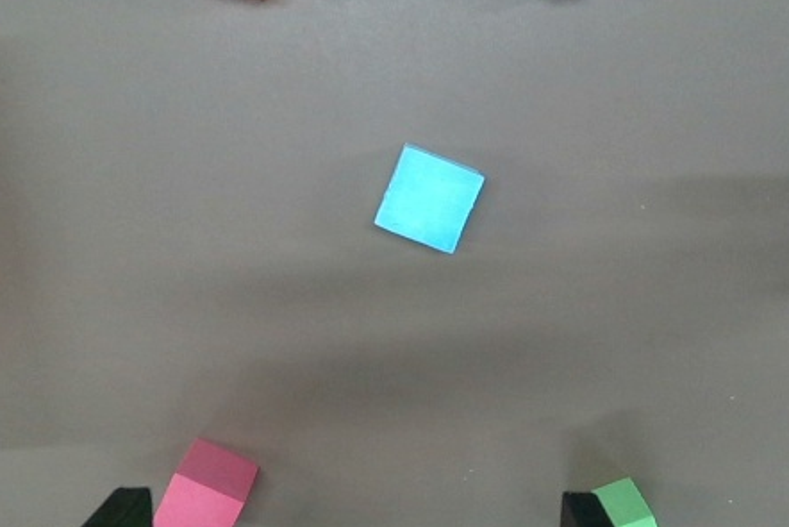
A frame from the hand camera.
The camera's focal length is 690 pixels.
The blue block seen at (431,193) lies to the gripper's right.
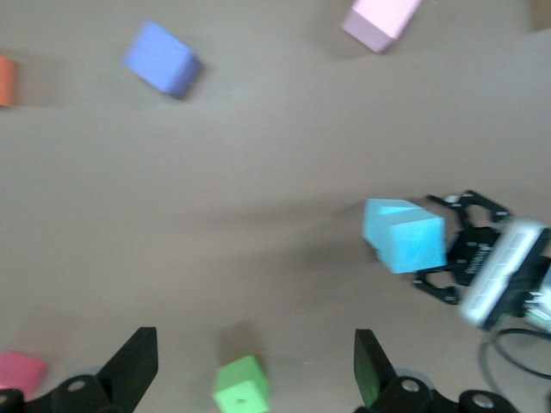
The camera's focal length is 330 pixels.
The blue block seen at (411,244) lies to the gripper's right.
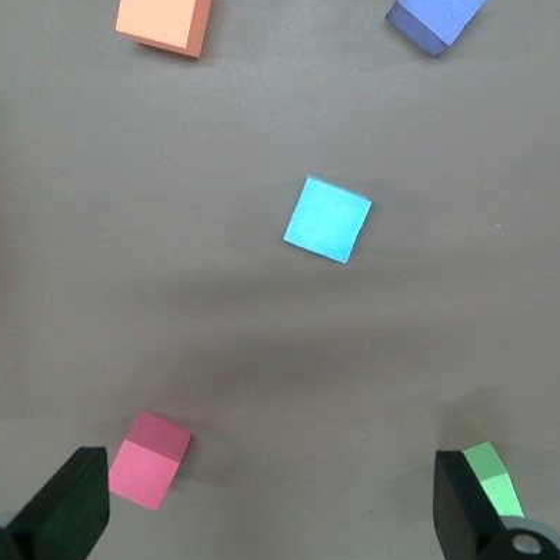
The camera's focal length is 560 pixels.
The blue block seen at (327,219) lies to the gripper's right.
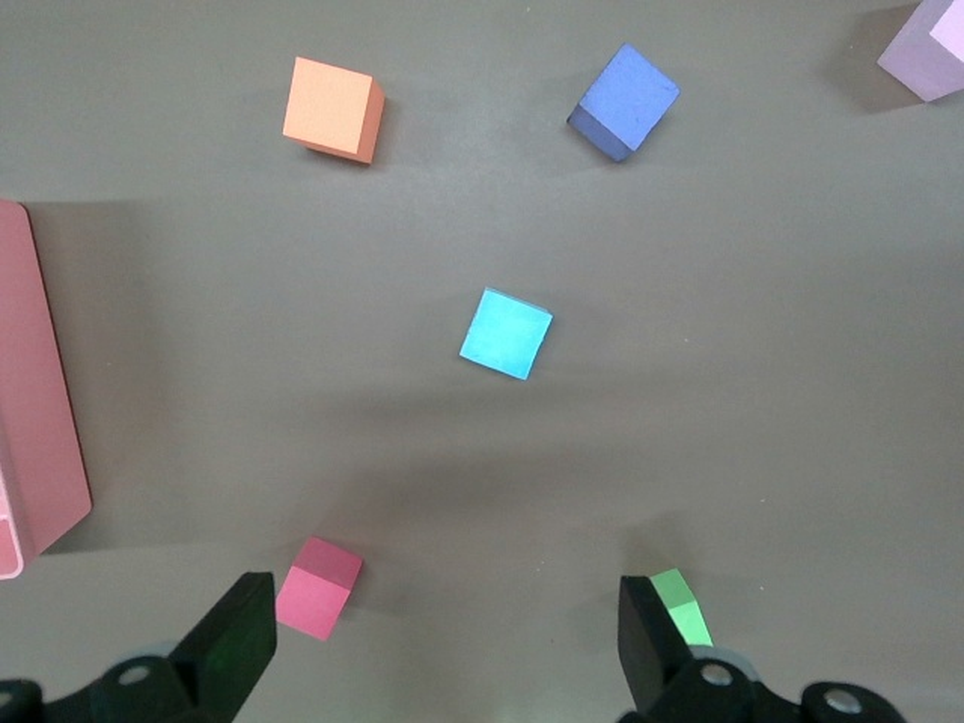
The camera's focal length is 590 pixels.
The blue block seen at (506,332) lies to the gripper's right.
